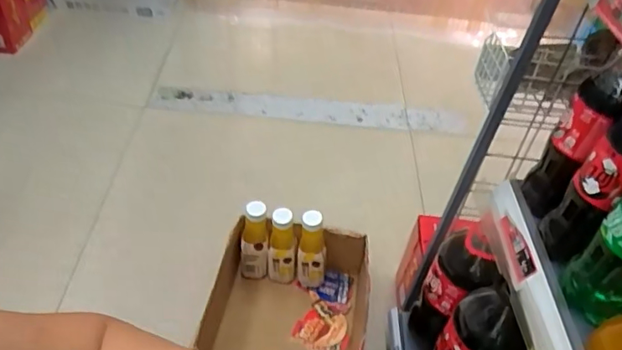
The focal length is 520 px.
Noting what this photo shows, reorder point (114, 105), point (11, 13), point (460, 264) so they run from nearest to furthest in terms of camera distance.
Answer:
1. point (460, 264)
2. point (114, 105)
3. point (11, 13)

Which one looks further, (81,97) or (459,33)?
(459,33)

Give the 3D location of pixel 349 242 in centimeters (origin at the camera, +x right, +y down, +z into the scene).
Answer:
(7.9, 13.9, 106.3)

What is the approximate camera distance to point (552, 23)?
1.948ft

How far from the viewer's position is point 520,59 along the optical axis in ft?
2.051

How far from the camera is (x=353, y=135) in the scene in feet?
4.728

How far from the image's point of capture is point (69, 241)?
132.1 centimetres

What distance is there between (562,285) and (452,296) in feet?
0.662

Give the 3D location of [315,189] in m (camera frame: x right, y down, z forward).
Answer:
(0.012, 0.038, 1.318)

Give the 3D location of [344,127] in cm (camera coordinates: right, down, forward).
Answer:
(9.4, -13.4, 146.1)

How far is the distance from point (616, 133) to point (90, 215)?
48.82 inches

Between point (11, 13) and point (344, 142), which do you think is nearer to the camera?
point (344, 142)

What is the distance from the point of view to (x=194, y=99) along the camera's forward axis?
1.521 metres

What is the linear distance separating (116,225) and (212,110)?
43.4cm

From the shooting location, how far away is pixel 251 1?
6.302ft

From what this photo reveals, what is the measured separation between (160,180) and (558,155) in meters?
1.039

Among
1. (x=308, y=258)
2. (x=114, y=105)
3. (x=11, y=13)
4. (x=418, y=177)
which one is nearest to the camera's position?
(x=308, y=258)

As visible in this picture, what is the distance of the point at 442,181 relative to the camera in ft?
4.222

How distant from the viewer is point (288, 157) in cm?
135.0

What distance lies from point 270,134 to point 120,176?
1.402 feet

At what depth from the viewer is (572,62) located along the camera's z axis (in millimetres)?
637

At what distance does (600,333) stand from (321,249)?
583 mm

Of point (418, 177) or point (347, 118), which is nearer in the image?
point (418, 177)
